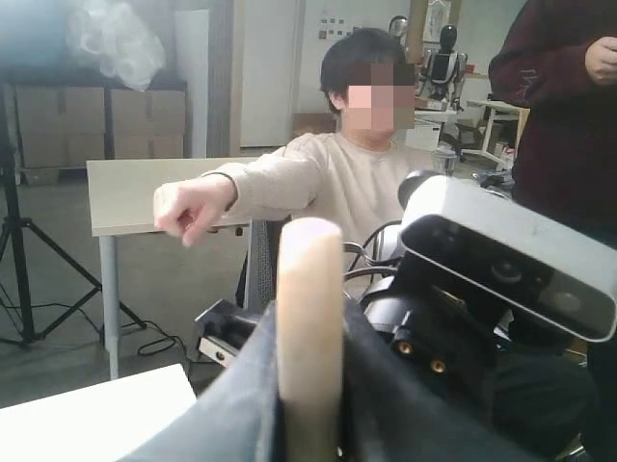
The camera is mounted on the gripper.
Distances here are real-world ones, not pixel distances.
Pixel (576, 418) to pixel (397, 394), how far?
3.5 ft

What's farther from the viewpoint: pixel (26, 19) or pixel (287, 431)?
pixel (26, 19)

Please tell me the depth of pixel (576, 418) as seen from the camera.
3.0 ft

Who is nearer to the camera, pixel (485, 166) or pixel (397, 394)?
pixel (397, 394)

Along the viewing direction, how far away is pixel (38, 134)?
10.8 ft

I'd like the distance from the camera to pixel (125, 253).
8.5 ft

